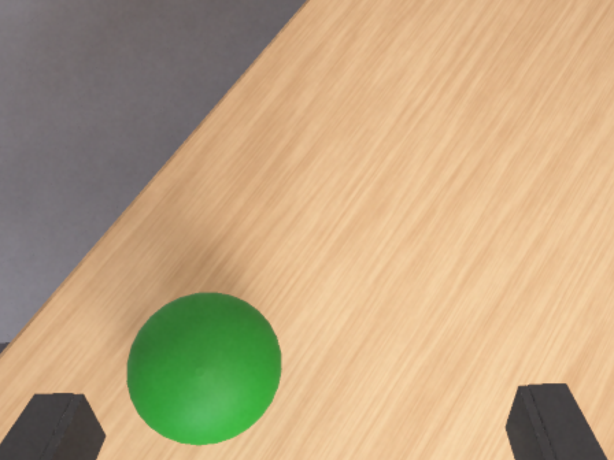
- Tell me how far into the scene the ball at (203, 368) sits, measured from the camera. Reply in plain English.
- The distance between the lens and the ball at (203, 368) is 0.163 m.
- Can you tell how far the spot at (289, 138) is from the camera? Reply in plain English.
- The spot at (289, 138) lies at roughly 0.244 m from the camera.
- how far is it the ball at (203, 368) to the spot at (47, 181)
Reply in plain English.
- Between the ball at (203, 368) and the spot at (47, 181), the distance is 0.515 m.
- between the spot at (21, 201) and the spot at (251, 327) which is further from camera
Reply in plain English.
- Depth comparison of the spot at (21, 201) and the spot at (251, 327): the farther is the spot at (21, 201).
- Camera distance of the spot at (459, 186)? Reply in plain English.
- The camera is separated from the spot at (459, 186) by 0.249 m.
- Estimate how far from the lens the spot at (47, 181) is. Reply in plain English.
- From the viewpoint of this photo, the spot at (47, 181) is 0.595 m away.
